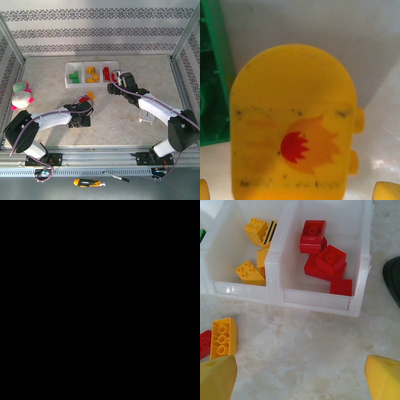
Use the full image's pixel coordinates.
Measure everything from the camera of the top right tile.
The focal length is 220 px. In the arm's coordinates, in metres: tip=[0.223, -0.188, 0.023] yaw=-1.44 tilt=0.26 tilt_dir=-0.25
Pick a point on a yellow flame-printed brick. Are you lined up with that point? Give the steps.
Yellow flame-printed brick: at (292, 133)
Where the gripper would land: (290, 191)
Offset right in the picture ≈ -0.002 m
Offset up in the picture ≈ 0.034 m
Picture right, in the arm's axes = (cos(yaw), sin(yaw)) = (cos(-1.44), sin(-1.44)) = (0.130, -0.991)
Picture up, in the arm's axes = (-sin(yaw), cos(yaw)) = (0.991, 0.130)
Move = offset right × picture right + offset up × picture up = -0.002 × (0.130, -0.991) + 0.034 × (0.991, 0.130) = (0.033, 0.006) m
Goal = tip + move = (0.223, -0.188) + (0.033, 0.006) = (0.256, -0.182) m
Length of the move = √(0.033² + 0.006²) = 0.034 m
Lined up (within 0.02 m)? 0.034 ≥ 0.02, so no
